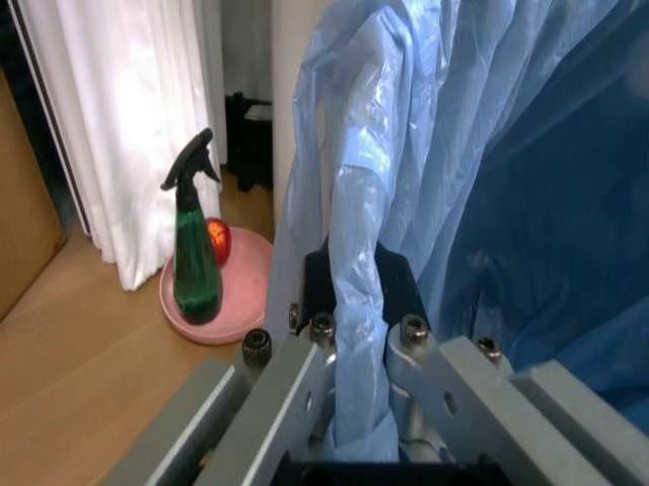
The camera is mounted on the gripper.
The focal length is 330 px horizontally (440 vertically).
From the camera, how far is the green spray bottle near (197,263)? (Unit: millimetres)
512 millimetres
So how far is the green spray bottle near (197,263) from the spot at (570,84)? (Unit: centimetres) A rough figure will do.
48 centimetres
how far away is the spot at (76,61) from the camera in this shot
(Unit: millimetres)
413 millimetres
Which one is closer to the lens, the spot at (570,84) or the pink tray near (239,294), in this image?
the spot at (570,84)
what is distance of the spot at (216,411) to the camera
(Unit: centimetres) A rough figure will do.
8 centimetres
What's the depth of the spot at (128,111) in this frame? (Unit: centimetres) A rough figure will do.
49 centimetres
